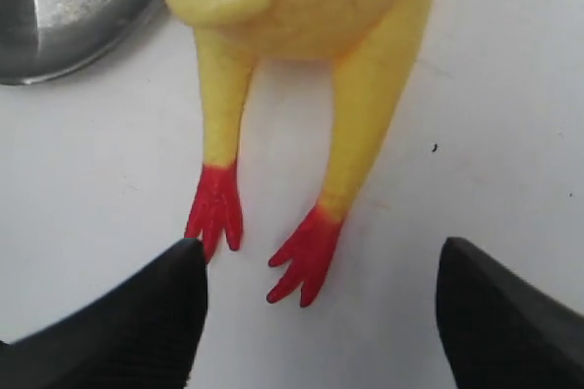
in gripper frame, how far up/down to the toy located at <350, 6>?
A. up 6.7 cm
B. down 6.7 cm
A.
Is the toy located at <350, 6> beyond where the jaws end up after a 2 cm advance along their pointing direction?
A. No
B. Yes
B.
